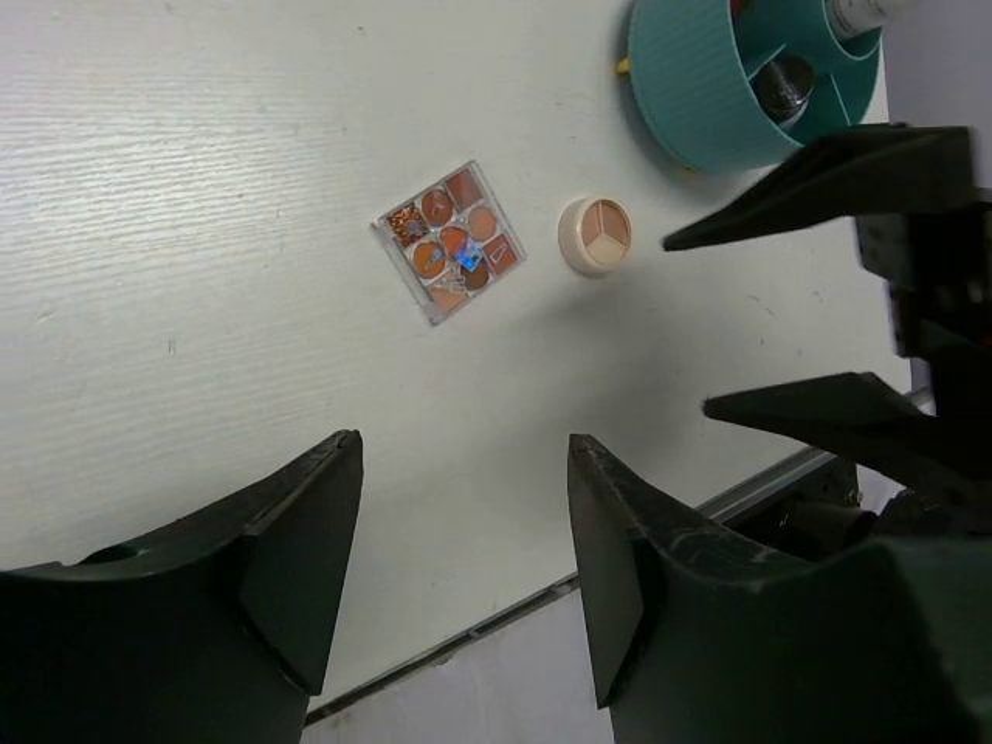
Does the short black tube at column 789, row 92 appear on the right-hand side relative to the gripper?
Yes
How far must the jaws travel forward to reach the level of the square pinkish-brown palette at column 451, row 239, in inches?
Approx. 7.8 inches.
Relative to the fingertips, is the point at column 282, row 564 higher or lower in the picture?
In the picture, the point at column 282, row 564 appears lower than the fingertips.
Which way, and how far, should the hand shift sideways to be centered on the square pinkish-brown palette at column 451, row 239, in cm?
Approximately 1.5 centimeters to the left.
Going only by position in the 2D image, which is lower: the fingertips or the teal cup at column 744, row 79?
The fingertips are lower in the 2D image.
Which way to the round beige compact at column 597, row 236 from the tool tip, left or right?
It's right for the round beige compact at column 597, row 236.
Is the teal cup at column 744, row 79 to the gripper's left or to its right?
Confirmed: right.
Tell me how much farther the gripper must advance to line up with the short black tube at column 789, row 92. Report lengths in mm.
About 245 millimeters, forward only.
